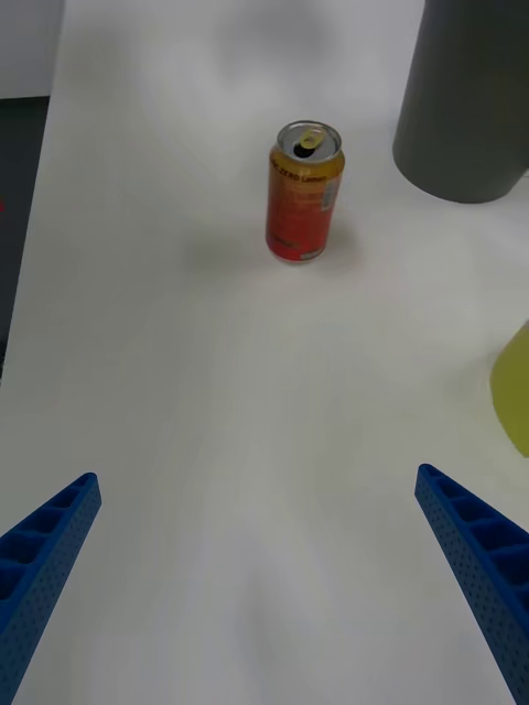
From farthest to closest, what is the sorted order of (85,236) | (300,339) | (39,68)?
(39,68) → (85,236) → (300,339)

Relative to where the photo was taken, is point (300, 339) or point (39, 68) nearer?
point (300, 339)

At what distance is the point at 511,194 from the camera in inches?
20.28

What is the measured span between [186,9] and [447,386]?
0.72m

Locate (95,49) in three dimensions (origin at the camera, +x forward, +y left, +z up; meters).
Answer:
(0.616, 0.237, 0.442)

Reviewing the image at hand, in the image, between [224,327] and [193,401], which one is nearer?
[193,401]

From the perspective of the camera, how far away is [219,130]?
0.55 m

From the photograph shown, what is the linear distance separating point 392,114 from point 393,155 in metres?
0.09

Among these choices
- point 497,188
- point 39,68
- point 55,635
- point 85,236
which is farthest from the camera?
point 39,68

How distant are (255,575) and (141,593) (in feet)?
0.26

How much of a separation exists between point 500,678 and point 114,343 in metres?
0.39

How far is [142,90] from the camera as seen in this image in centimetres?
57.8

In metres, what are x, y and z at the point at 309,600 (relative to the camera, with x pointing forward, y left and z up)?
(0.305, -0.035, -0.174)

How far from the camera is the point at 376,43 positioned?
2.208 feet

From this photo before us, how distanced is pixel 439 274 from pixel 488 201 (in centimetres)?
13.8

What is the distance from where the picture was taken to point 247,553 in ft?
1.04

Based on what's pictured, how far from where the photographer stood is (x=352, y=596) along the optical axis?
308mm

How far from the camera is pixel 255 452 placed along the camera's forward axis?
1.163 ft

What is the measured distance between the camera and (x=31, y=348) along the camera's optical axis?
1.249ft

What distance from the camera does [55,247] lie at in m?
0.44

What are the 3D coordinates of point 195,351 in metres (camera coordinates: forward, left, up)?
(0.394, 0.058, 0.004)

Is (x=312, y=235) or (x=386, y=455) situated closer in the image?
(x=386, y=455)

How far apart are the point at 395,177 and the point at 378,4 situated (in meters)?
0.43
